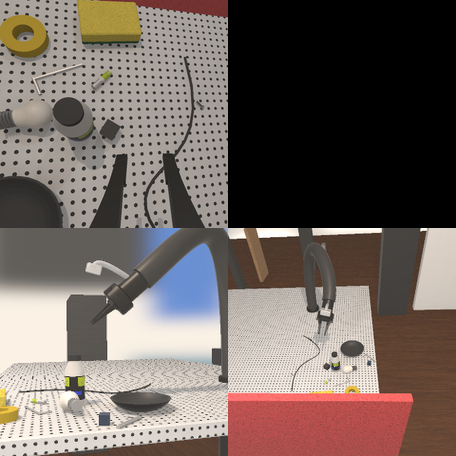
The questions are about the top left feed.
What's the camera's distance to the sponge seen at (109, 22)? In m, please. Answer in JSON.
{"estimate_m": 0.335}
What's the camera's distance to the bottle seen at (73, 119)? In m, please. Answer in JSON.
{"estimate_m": 0.202}
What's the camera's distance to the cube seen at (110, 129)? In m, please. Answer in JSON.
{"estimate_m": 0.296}
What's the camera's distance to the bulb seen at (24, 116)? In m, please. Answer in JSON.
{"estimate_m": 0.278}
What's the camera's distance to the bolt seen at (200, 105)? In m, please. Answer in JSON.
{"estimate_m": 0.340}
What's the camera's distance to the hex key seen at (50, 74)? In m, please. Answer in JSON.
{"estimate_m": 0.332}
